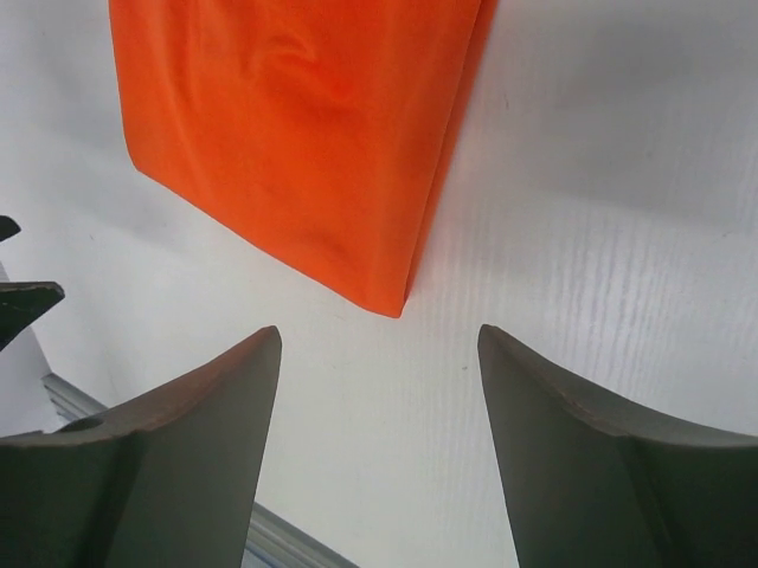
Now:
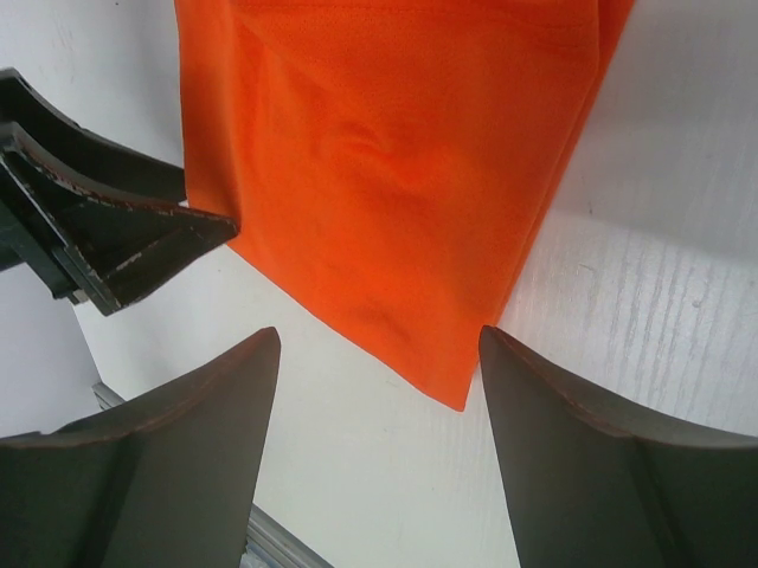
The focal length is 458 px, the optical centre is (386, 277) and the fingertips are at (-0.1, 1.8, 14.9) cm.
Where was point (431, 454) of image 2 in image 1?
[379, 383]
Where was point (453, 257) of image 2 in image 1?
[381, 166]
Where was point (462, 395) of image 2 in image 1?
[398, 302]
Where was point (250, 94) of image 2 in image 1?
[180, 18]
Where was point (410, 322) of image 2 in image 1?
[345, 236]
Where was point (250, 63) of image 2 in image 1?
out of view
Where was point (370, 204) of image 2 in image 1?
[301, 120]
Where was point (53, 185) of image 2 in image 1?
out of view
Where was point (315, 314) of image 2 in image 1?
[257, 244]
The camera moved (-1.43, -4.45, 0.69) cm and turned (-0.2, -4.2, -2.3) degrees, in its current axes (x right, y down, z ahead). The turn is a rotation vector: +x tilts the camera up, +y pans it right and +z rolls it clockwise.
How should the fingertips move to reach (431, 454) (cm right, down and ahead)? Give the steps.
In image 1: (379, 383)
Lens distortion: small
Without the rotation = (379, 383) rotated by (0.2, 4.2, 2.3) degrees = (408, 382)
Parallax in y = 382 - 454 = -72 px
Pixels from centre = 382 - 277 = 105 px
Depth = (focal length · move down - pixels from centre · move ahead) / parallax = (458 · (-4.45) - 105 · 0.69) / (-72) = (-2038.1 - 72.45) / (-72) = -2110.55 / (-72) = 29.3 cm
Right of the camera ≈ 2.9 cm
Down from the camera ≈ 11.5 cm
Offset = (right, down, depth) - fingertips = (2.9, 11.5, 29.3) - (-0.1, 1.8, 14.9) = (3.0, 9.7, 14.4) cm
Would the fingertips close on that exact spot? no
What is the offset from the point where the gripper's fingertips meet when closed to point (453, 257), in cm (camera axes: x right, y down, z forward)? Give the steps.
In image 1: (381, 166)
Lens distortion: small
Without the rotation = (381, 166) rotated by (0.2, 4.2, 2.3) degrees = (419, 165)
Parallax in y = 165 - 257 = -92 px
Pixels from centre = 165 - 277 = -112 px
Depth = (focal length · move down - pixels from centre · move ahead) / parallax = (458 · (-4.45) - (-112) · 0.69) / (-92) = (-2038.1 - (-77.28)) / (-92) = -1960.82 / (-92) = 21.3 cm
Right of the camera = (x - centre x) · depth / focal length = (453 - 386) · 21.3 / 458 = 3.1 cm
Down from the camera = (y - centre y) · depth / focal length = (257 - 277) · 21.3 / 458 = -0.9 cm
Offset = (right, down, depth) - fingertips = (3.1, -0.9, 21.3) - (-0.1, 1.8, 14.9) = (3.2, -2.7, 6.4) cm
Would the fingertips close on that exact spot? no
